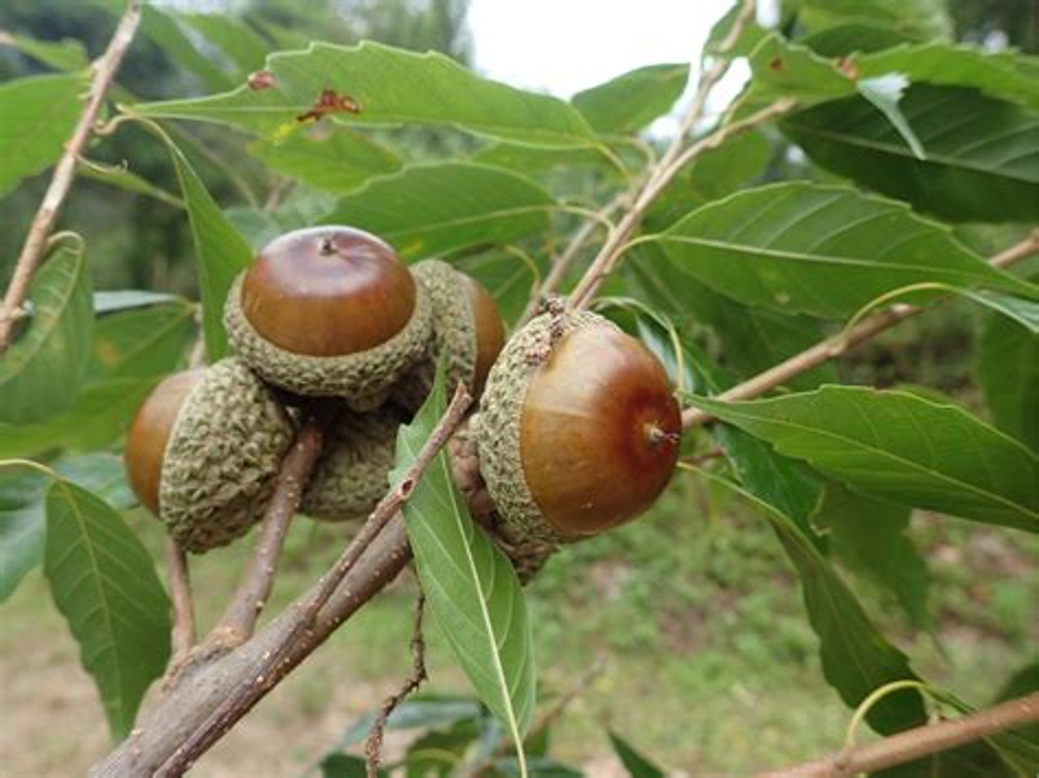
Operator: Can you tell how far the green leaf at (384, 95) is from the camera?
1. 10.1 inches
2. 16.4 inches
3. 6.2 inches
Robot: 3
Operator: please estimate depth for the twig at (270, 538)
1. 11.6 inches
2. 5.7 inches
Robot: 2
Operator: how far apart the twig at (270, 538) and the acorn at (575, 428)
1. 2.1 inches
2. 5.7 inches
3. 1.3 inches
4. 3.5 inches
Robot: 3
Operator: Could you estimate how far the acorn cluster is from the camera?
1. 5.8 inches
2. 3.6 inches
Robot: 1
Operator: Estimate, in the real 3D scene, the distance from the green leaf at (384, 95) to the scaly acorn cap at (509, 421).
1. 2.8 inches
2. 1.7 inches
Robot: 2
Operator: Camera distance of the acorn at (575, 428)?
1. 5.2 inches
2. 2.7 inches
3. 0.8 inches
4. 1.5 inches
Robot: 1
